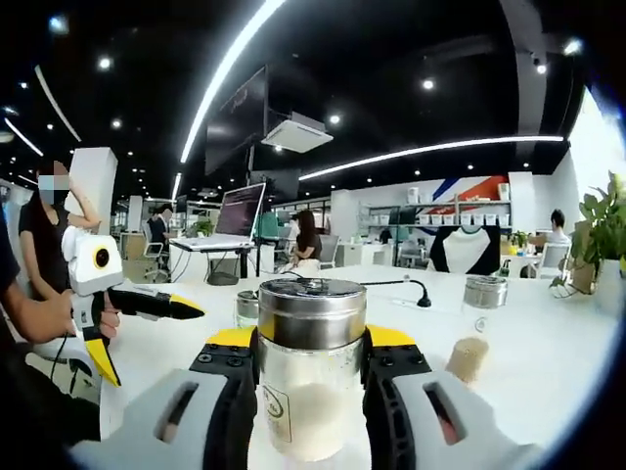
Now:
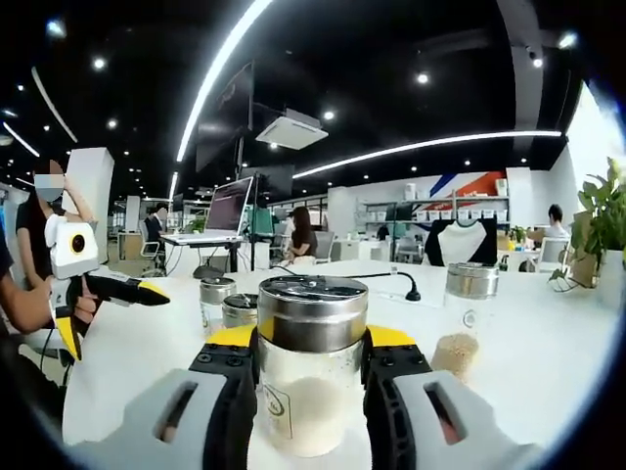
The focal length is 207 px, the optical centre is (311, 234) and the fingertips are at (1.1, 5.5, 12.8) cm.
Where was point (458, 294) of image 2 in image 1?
[473, 304]
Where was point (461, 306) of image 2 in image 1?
[474, 315]
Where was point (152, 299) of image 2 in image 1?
[184, 312]
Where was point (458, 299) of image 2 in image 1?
[472, 308]
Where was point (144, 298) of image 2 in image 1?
[175, 312]
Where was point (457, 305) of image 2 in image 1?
[471, 313]
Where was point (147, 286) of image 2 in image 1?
[178, 300]
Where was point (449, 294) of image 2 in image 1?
[466, 305]
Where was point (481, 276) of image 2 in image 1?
[494, 290]
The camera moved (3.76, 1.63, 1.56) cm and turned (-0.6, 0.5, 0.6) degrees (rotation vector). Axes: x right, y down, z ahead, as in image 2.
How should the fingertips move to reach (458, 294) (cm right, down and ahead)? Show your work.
Same point in image 1: (473, 304)
Lens distortion: too large to triangulate
Estimated depth ≈ 13.7 cm
Right of the camera ≈ 12.4 cm
Down from the camera ≈ 5.0 cm
From the fingertips = (right, down, depth) - fingertips = (12.4, 5.0, 13.7) - (1.1, 5.5, 12.8) = (11.3, -0.5, 0.9) cm
Between the fingers? no
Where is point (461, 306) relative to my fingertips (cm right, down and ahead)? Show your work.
Same point in image 1: (474, 315)
Lens distortion: too large to triangulate
Estimated depth ≈ 13.3 cm
Right of the camera ≈ 12.7 cm
Down from the camera ≈ 6.1 cm
From the fingertips = (right, down, depth) - fingertips = (12.7, 6.1, 13.3) - (1.1, 5.5, 12.8) = (11.6, 0.6, 0.5) cm
Between the fingers? no
